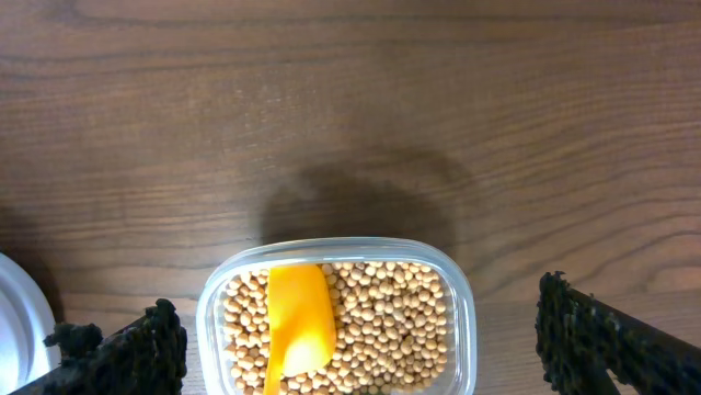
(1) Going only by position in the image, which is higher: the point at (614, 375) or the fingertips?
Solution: the fingertips
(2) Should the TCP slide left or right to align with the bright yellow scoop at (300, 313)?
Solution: left
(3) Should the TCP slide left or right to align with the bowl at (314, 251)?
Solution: left
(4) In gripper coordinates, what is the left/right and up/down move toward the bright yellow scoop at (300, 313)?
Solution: left by 2.6 cm, down by 6.9 cm
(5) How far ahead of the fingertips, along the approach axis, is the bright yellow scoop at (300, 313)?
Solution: 7.9 cm
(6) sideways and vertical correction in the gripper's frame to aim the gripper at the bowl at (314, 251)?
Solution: left by 1.9 cm, down by 4.1 cm
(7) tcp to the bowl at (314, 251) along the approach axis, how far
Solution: 9.7 cm
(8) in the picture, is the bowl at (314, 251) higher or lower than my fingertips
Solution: higher
